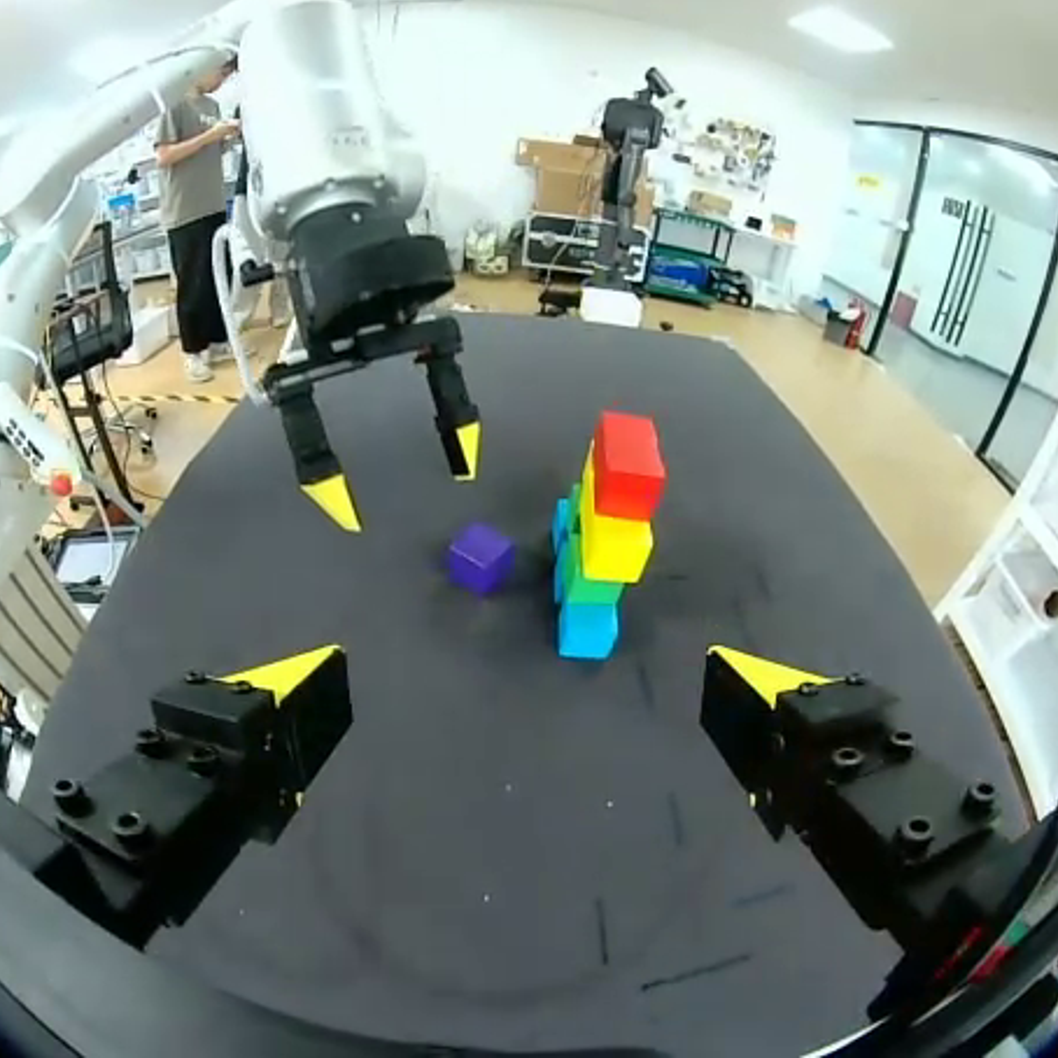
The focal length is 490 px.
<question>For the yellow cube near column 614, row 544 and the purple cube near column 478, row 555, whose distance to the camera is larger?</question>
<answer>The purple cube</answer>
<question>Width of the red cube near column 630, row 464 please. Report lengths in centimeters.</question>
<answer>About 3.5 cm</answer>
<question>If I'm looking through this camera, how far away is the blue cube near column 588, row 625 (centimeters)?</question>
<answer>About 27.6 cm</answer>
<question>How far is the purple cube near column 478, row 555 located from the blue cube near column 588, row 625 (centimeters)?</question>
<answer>About 8.0 cm</answer>
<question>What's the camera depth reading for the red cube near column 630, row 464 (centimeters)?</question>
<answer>About 24.3 cm</answer>
